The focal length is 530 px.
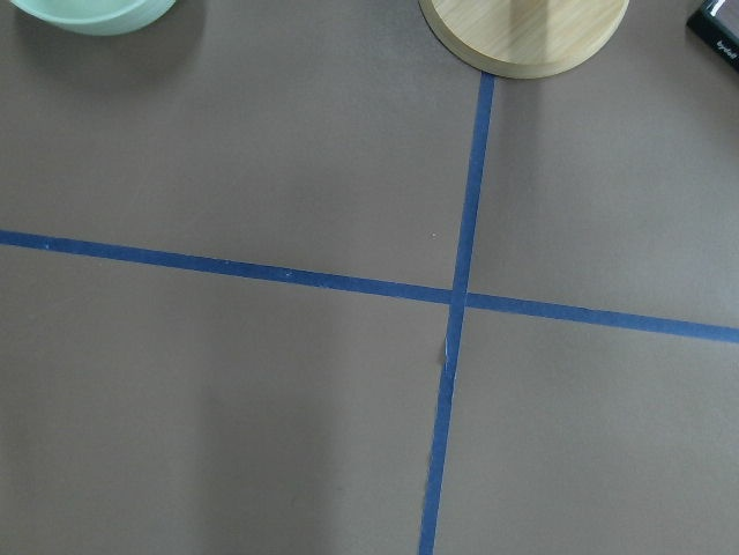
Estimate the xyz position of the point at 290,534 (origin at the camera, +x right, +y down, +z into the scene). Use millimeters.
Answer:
(-54, 175, 360)

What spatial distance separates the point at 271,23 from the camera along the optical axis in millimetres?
376

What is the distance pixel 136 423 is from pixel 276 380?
100mm

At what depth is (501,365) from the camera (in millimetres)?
363

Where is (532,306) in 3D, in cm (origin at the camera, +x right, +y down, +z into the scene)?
(11.1, 2.1, 36.5)

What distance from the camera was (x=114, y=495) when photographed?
0.36 meters

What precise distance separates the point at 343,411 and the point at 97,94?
28.0cm

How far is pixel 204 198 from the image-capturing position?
14.60 inches

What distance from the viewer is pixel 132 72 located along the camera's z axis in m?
0.38

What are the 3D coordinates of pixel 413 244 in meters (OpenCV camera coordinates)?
(0.030, -0.021, 0.368)

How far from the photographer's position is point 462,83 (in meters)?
0.37

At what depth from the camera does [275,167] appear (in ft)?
1.22

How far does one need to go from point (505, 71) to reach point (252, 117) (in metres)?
0.18

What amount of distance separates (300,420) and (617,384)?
0.22m

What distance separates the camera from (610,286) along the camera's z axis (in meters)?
0.36

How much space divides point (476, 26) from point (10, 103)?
12.97 inches

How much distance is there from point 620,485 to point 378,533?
167 millimetres

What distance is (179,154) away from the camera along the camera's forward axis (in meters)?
0.37
